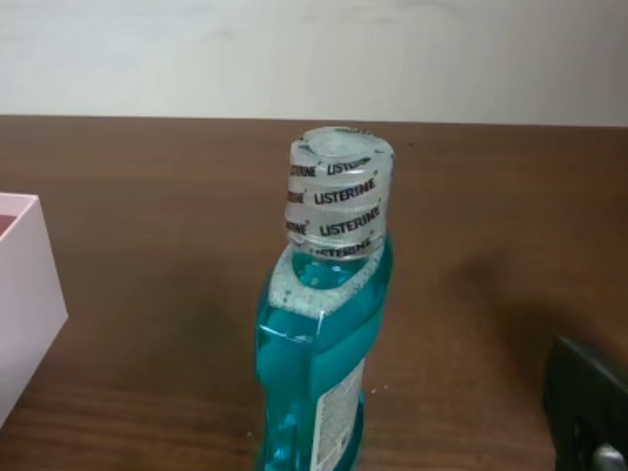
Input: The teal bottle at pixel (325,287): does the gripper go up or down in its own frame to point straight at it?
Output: Move the gripper down.
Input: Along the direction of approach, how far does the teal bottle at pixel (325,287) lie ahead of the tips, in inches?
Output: About 2.7 in along the axis.
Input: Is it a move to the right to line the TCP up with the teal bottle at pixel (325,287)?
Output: yes
